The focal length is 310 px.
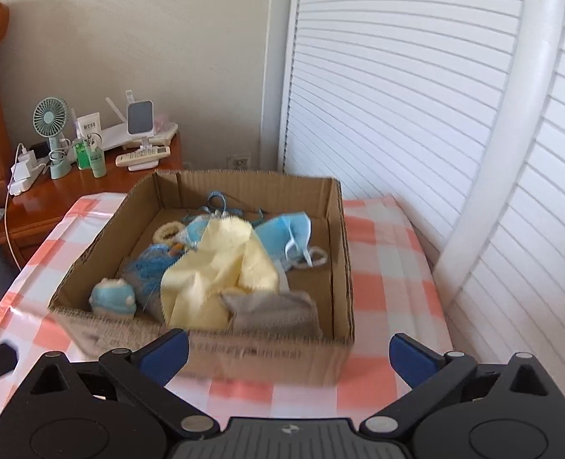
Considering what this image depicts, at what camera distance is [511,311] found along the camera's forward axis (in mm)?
267

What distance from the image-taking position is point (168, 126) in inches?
32.51

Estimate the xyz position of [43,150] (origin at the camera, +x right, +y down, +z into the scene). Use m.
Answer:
(-0.690, -0.250, 0.695)

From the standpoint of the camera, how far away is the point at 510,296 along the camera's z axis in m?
0.268

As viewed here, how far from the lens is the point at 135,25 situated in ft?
2.262

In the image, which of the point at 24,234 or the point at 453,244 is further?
the point at 24,234

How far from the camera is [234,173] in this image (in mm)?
406

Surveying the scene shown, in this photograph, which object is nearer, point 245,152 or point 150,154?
point 150,154

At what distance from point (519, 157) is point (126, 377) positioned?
0.342 meters

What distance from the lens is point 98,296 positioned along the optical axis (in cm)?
24.7

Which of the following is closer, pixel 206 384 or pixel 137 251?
pixel 206 384

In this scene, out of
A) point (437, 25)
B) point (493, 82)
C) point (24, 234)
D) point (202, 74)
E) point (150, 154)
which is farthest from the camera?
point (202, 74)

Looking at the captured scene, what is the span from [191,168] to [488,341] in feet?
3.244

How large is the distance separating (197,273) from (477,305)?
320mm

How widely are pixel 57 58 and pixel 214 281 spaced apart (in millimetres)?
906

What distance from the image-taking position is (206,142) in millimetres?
1001

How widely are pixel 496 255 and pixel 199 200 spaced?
38.5 centimetres

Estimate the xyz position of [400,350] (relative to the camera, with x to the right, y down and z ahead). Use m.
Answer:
(0.049, 0.049, 0.115)

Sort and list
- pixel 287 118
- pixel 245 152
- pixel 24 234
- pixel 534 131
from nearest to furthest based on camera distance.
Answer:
pixel 534 131
pixel 24 234
pixel 287 118
pixel 245 152

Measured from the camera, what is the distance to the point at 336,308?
276 millimetres

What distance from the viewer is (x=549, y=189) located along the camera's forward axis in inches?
8.31

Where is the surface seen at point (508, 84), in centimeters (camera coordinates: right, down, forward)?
(22.3, -15.3, 22.8)

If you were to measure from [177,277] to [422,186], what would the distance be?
36.9cm
